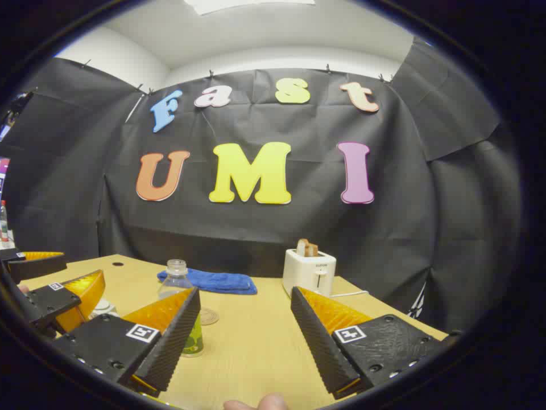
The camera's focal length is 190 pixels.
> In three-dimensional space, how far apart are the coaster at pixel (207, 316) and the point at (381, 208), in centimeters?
76.0 centimeters
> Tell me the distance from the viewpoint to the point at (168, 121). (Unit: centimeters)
Roughly 92.4 centimeters.
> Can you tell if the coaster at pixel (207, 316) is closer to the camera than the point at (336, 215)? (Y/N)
Y
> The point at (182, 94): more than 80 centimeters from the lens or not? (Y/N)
Y
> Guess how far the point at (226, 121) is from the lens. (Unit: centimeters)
The point at (226, 121) sits about 88.1 centimeters away.
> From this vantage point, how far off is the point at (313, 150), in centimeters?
Approximately 78.2 centimeters.
